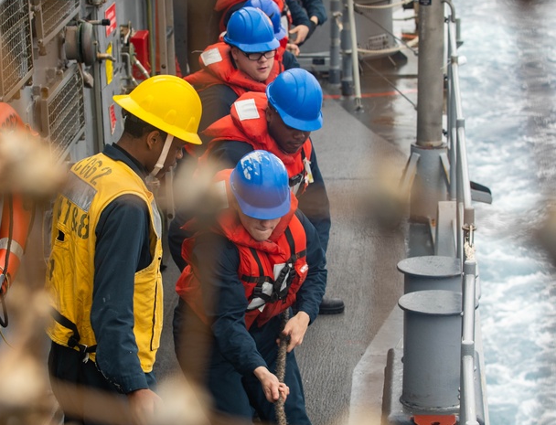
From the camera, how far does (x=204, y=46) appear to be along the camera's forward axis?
8.62 meters

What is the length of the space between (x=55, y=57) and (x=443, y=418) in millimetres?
2741

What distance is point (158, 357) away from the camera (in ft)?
19.4

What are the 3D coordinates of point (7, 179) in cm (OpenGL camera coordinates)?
(-33, 4, -127)

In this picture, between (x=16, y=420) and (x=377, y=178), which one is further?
(x=377, y=178)

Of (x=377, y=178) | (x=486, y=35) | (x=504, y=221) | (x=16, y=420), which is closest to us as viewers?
(x=16, y=420)

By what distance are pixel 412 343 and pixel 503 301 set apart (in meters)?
4.74

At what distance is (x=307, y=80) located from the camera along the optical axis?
454cm

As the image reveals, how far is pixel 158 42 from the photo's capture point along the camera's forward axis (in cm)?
799

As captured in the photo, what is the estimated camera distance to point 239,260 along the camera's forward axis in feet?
12.9

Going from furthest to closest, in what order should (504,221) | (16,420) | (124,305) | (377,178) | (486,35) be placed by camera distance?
(124,305)
(486,35)
(377,178)
(504,221)
(16,420)

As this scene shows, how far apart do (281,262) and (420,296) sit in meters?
0.96

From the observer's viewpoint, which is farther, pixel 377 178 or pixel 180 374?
pixel 180 374

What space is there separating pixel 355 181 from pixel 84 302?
5.19 metres

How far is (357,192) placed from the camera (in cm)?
786

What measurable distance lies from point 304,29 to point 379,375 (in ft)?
10.6

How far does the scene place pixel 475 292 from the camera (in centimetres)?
412

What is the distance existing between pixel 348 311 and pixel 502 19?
5420 millimetres

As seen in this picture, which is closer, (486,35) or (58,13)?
(486,35)

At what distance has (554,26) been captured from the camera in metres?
1.22

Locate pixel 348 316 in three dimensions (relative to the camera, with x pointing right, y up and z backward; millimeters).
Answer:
(437, -642, -6413)

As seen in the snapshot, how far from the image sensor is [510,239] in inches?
50.9

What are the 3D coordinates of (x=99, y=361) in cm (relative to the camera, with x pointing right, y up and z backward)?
(-56, -47, -329)
